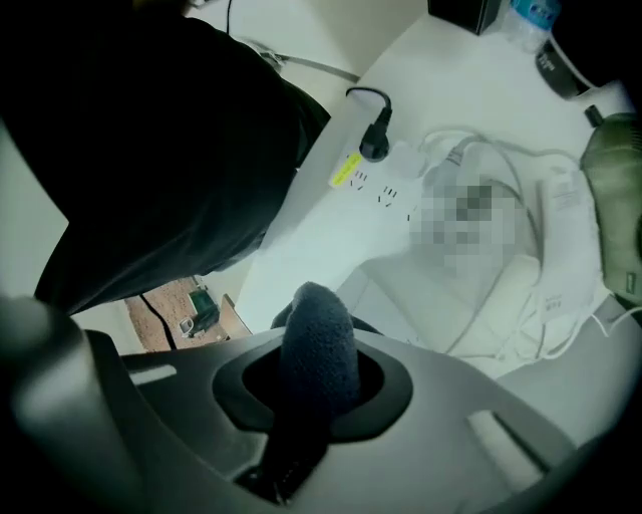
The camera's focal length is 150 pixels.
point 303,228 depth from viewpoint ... 0.293 m
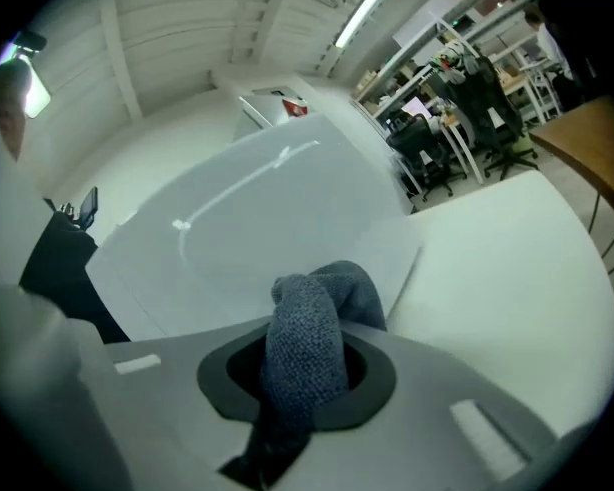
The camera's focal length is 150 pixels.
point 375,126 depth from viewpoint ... 1.969 m
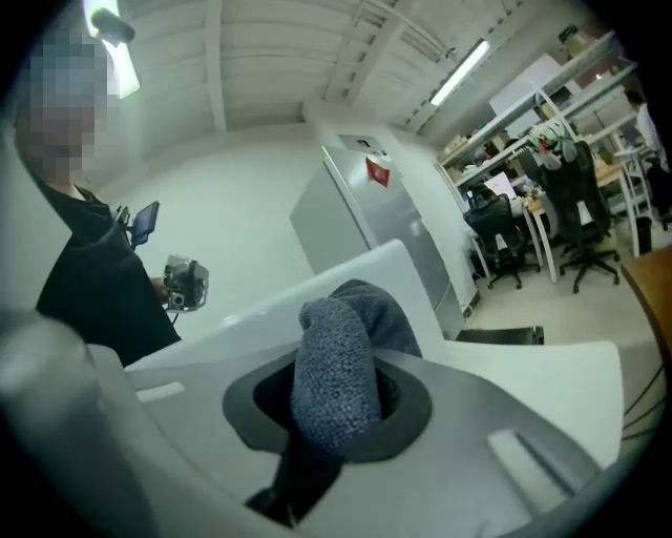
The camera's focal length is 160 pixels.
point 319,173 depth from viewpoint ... 0.659 m
